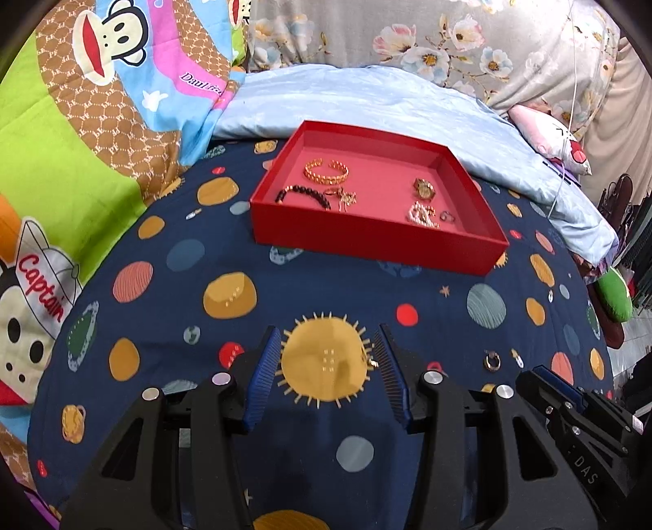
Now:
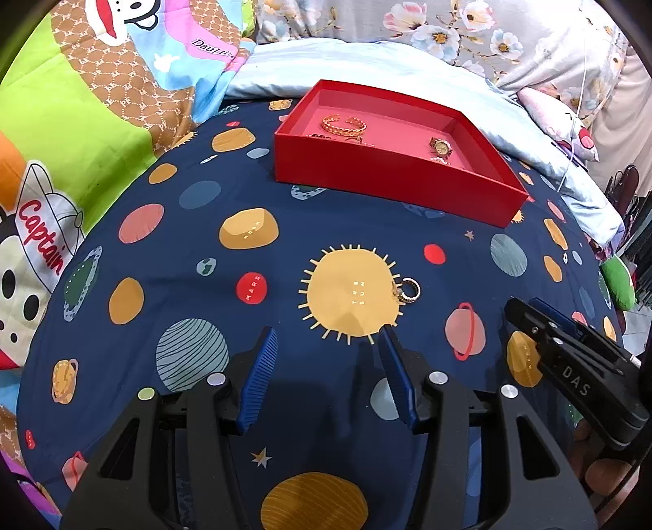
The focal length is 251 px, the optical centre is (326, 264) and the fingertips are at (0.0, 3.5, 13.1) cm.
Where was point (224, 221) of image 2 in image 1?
[207, 285]
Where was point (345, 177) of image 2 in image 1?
[321, 240]
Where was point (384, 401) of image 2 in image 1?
[348, 455]
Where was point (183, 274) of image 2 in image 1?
[172, 340]
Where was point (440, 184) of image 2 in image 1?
[417, 244]
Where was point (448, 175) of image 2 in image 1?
[424, 235]
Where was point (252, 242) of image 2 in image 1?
[233, 311]
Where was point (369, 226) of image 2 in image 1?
[342, 291]
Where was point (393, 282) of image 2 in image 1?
[362, 348]
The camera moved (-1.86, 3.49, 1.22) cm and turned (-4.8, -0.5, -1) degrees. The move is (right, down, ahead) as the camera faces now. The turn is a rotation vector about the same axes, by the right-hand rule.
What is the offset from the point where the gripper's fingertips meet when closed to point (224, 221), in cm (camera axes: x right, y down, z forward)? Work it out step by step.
Same point in image 1: (207, 285)
Lens distortion: too large to triangulate
Estimated depth ≈ 18.5 cm
Right of the camera ≈ -8.1 cm
Down from the camera ≈ -3.5 cm
Offset = (right, down, depth) − fingertips = (-8.1, -3.5, 18.5) − (0.0, 3.5, 13.1) = (-8.1, -7.0, 5.4) cm
Between the fingers? no
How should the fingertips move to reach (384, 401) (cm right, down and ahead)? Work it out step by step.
Same point in image 1: (348, 455)
Lens distortion: too large to triangulate
Estimated depth ≈ 12.1 cm
Right of the camera ≈ 3.2 cm
Down from the camera ≈ 7.5 cm
Offset = (right, down, depth) − fingertips = (3.2, 7.5, 12.1) − (0.0, 3.5, 13.1) = (3.2, 4.0, -1.0) cm
Between the fingers? no
